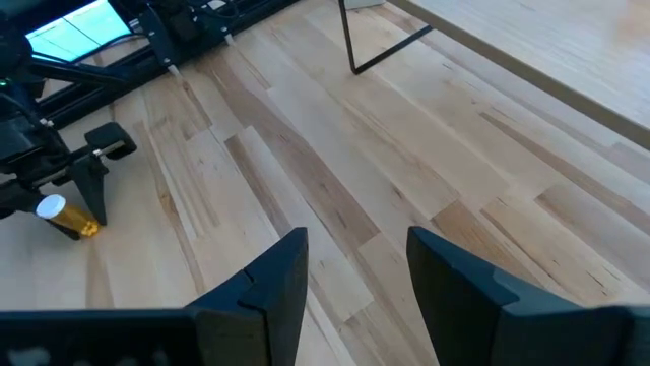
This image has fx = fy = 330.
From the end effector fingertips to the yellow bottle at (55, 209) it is 0.39 m.
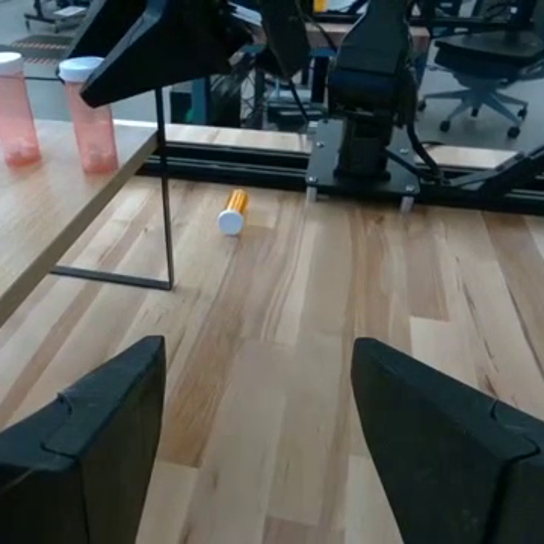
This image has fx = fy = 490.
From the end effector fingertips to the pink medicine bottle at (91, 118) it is 0.22 m.
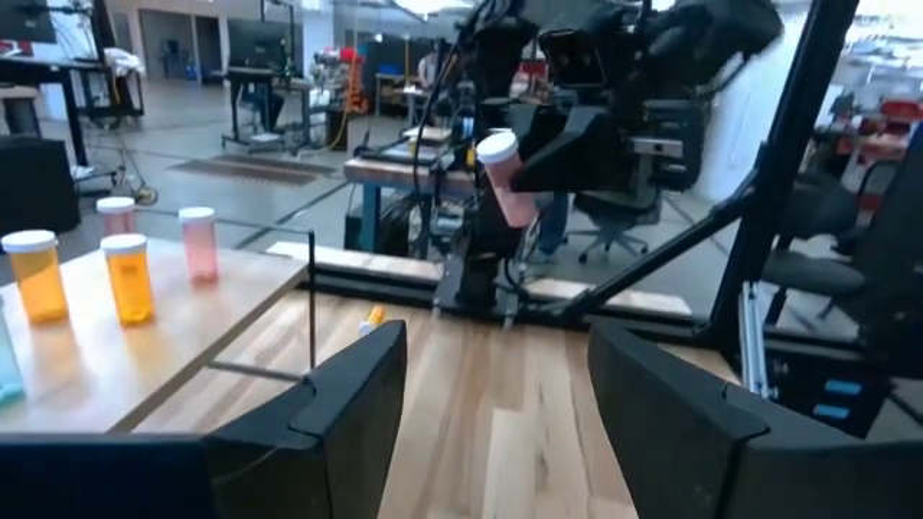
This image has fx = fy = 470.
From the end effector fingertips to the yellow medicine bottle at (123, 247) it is 0.32 m.
